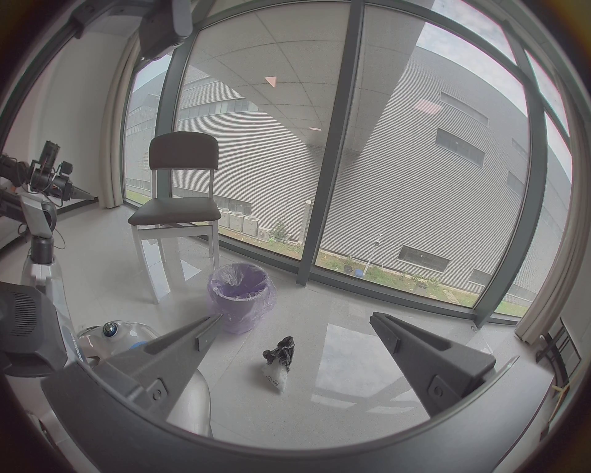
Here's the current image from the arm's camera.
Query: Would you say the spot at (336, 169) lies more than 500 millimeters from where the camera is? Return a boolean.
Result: True
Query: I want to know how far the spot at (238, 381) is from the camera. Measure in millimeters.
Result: 416 millimeters.
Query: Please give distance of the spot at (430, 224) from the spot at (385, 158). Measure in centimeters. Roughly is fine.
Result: 45 centimeters.
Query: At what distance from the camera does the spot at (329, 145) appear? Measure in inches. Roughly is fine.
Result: 26 inches.
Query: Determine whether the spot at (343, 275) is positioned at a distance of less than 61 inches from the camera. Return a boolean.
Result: True
